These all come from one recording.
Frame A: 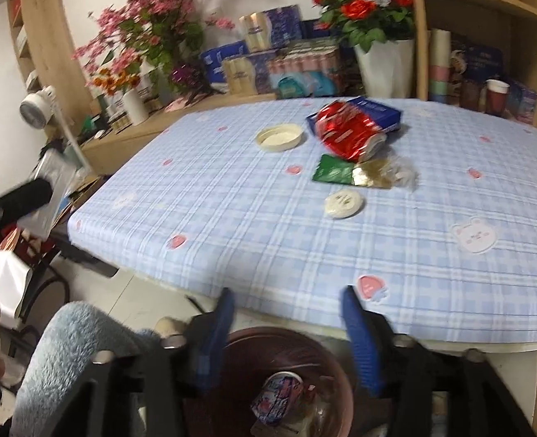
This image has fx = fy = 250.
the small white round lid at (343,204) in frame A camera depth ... 30 cm
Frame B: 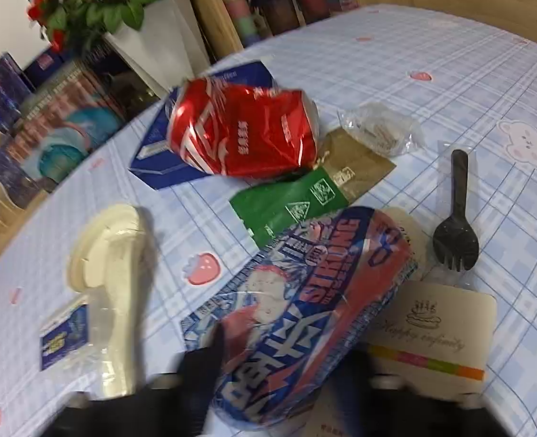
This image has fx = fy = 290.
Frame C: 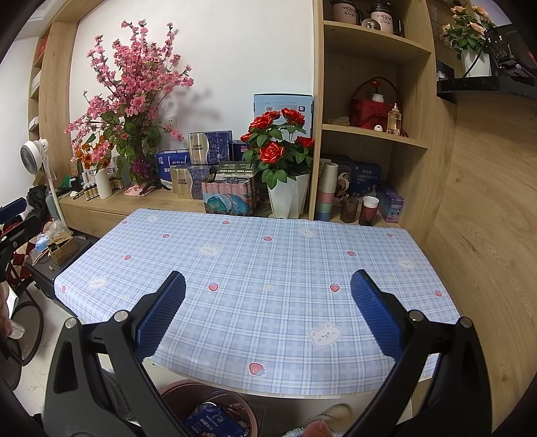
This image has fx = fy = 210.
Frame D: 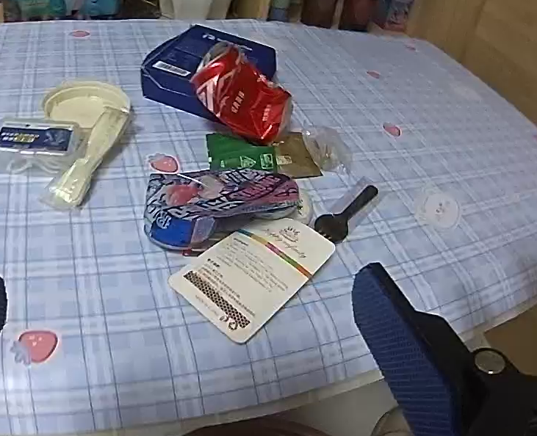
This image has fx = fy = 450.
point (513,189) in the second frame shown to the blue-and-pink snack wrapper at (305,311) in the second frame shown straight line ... 17 cm
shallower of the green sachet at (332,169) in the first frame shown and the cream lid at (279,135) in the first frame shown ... the green sachet
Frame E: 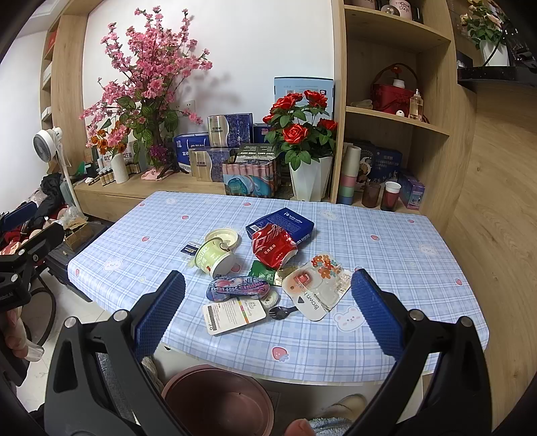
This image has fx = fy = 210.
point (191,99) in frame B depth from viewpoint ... 17 cm
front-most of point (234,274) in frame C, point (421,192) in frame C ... point (234,274) in frame C
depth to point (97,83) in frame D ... 45 cm
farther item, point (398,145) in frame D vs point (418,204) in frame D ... point (398,145) in frame D
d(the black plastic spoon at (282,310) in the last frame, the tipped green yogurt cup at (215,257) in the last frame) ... 17 cm
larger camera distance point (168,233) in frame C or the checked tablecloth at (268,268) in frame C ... point (168,233) in frame C
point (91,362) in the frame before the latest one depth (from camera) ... 25 cm
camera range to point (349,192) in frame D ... 43 cm
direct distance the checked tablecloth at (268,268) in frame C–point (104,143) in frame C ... 93 cm
